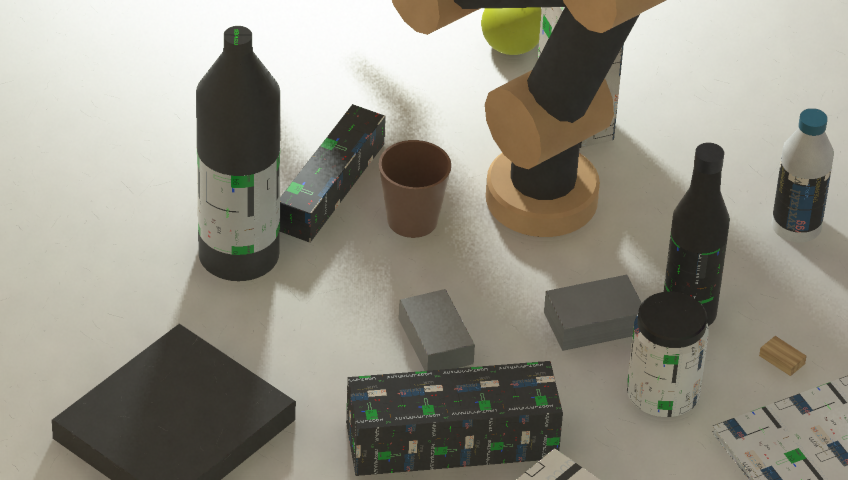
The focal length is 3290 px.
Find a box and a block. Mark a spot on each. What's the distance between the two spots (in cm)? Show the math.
Box: pixel (331, 172), depth ≈ 361.8 cm
Block: pixel (592, 312), depth ≈ 349.1 cm
Difference across the image ≈ 31.8 cm
Depth difference = 361.8 - 349.1 = 12.7 cm
Straight-line distance = √(difference across the image² + depth difference²) = √(31.8² + 12.7²) = 34.2 cm
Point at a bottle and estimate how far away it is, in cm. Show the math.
Pixel: (700, 233)
Edges: (671, 229), (727, 236)
Apparent size = √((727 - 671)² + (236 - 229)²) = 56 px
Actual size ≈ 5.9 cm
Distance = focal length × actual size / apparent size = 3290 × 5.9 / 56 = 346.6 cm
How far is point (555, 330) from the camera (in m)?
3.506
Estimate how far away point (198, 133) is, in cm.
344.3
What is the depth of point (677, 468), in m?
3.381
